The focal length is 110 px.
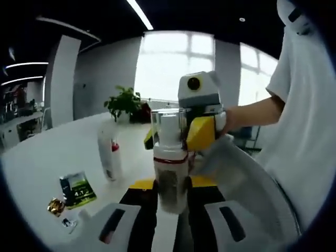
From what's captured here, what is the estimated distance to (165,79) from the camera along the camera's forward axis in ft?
7.71

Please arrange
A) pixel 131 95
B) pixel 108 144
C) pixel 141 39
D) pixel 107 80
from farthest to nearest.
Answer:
pixel 107 80
pixel 141 39
pixel 131 95
pixel 108 144

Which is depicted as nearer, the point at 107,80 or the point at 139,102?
the point at 139,102

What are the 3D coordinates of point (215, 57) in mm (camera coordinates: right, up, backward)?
(1012, 1544, -2014)

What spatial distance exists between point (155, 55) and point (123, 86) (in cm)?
106.1

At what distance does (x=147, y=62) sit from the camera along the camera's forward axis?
2272 mm

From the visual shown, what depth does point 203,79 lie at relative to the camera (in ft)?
0.58

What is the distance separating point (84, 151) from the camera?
0.43m

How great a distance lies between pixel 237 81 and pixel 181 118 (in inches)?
106.64

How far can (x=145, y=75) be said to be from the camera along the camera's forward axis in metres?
2.36

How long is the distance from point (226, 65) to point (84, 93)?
3869mm

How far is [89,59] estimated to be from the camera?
7.277 ft

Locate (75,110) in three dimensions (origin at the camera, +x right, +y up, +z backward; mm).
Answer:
(-3045, 517, -2587)

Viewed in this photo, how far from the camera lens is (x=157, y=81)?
2381mm

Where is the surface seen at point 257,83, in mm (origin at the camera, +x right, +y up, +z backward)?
(2175, 1058, -2000)

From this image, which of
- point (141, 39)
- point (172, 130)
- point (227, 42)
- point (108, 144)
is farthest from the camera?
point (141, 39)

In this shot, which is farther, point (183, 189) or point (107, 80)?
point (107, 80)

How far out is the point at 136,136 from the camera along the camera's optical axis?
2.382ft

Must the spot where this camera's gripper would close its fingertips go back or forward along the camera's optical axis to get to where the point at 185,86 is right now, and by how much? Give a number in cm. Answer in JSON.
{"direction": "forward", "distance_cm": 7.1}

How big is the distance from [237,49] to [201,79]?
2906 millimetres

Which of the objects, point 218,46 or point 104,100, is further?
point 104,100

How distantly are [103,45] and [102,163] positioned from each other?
349.4 cm

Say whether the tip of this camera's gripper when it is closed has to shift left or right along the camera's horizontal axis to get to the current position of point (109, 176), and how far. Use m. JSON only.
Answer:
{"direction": "left", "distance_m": 0.180}

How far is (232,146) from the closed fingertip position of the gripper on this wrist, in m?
0.20

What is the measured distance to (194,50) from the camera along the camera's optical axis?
207.1 centimetres

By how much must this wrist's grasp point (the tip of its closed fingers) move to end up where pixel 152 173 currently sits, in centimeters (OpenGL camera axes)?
(-6.9, -13.0, -27.4)

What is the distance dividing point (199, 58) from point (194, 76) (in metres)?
2.48
